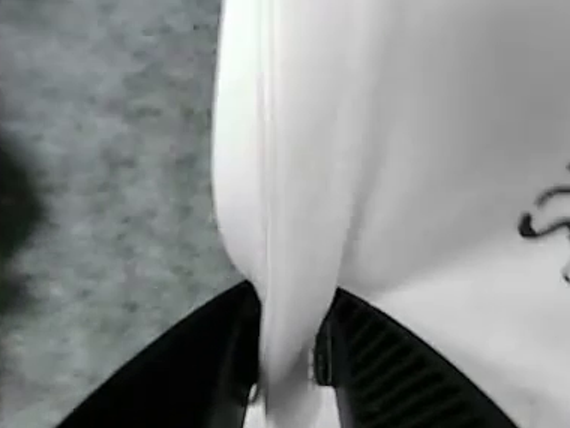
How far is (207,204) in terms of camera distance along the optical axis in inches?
4.86

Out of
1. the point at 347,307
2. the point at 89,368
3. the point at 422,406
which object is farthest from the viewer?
the point at 89,368

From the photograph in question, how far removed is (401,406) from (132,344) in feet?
0.24

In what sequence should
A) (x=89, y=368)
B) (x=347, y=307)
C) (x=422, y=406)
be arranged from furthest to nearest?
(x=89, y=368), (x=347, y=307), (x=422, y=406)

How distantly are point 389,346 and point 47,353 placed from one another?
0.08m

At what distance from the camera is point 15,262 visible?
0.14 metres

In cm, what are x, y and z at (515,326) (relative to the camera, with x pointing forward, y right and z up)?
(14.4, 4.9, -2.4)

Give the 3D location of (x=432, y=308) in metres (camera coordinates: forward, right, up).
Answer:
(0.141, 0.031, -0.020)

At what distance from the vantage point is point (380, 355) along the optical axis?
0.354 feet

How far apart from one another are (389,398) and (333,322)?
24mm

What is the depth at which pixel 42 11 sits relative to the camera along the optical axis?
10.2cm

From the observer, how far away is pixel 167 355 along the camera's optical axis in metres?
0.11

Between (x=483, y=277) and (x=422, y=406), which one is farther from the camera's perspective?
(x=483, y=277)

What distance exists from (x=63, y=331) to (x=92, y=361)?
0.035ft

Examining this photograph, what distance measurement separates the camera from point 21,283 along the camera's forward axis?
13.8 centimetres

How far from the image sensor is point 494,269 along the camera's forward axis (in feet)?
0.46

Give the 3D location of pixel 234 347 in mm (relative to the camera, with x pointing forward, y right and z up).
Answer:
(112, -8, -21)

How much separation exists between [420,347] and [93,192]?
63mm

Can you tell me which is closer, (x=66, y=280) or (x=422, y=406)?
(x=422, y=406)

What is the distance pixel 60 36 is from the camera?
104 millimetres

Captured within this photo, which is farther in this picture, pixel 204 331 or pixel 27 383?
pixel 27 383

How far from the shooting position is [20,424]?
16.7 centimetres
